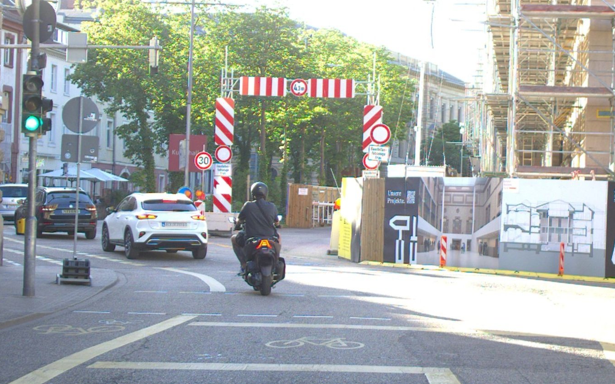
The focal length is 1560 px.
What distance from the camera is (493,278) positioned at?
31.6 meters

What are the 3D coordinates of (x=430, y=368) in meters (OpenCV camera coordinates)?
(1.13, 1.61, 14.29)

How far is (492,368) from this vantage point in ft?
47.9

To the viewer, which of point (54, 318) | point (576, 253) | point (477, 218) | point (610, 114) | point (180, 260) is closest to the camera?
point (54, 318)

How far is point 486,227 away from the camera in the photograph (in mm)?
33603

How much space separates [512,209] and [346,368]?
64.0ft

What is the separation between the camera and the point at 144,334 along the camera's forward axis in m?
17.4

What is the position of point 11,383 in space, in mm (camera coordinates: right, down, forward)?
(-2369, 1522, 12522)

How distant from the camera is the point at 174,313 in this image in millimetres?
20366

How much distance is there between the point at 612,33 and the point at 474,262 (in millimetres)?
9751

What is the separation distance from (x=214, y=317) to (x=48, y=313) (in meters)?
2.12

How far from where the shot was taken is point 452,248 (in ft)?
111

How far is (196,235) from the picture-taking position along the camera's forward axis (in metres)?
35.1

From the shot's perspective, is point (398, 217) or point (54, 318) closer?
point (54, 318)

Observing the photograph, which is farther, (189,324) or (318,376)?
(189,324)

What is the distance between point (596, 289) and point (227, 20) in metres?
46.4

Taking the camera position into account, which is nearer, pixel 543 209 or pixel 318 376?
pixel 318 376

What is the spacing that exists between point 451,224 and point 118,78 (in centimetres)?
3583

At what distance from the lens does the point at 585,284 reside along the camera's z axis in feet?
102

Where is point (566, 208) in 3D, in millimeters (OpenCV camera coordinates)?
(5366, 329, 32240)

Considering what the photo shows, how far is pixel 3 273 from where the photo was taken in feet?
91.2

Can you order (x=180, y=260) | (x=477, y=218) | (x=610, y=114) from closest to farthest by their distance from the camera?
1. (x=477, y=218)
2. (x=180, y=260)
3. (x=610, y=114)

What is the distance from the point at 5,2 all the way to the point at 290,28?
42529mm
